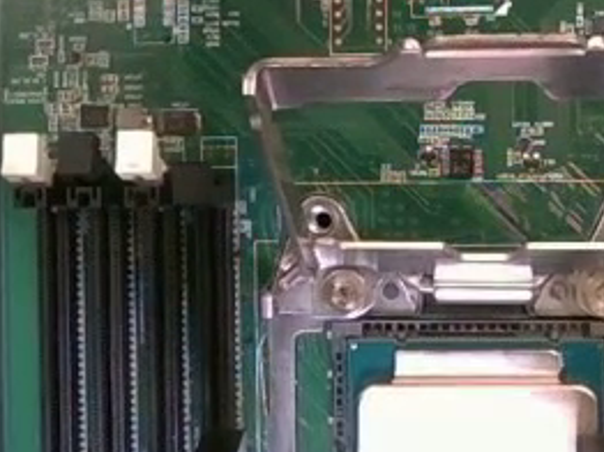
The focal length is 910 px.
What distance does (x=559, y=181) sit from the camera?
0.16 meters

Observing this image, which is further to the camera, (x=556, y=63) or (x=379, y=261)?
(x=379, y=261)

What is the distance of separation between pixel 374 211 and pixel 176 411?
0.05 meters

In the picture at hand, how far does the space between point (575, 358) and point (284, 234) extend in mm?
57

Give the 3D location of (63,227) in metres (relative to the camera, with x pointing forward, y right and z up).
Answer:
(0.173, -0.045, 0.000)

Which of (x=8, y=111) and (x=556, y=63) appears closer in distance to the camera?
(x=556, y=63)

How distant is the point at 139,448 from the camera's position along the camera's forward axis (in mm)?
178

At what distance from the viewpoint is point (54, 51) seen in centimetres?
17.7

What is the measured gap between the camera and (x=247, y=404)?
17.5 centimetres

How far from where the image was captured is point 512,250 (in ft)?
0.53

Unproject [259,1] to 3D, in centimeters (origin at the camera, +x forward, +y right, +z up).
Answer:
(17.0, -0.8, 4.3)

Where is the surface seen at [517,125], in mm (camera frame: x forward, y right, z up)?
(165, 40, 19)

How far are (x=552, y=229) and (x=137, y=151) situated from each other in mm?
76

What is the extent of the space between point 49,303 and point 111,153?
31 mm

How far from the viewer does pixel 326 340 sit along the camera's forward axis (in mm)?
171

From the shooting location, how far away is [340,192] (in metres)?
0.17

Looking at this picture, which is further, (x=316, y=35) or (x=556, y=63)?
(x=316, y=35)

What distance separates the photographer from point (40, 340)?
177mm

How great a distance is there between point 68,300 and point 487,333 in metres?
0.08

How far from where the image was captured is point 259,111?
0.11 meters

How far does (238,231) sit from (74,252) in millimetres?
31
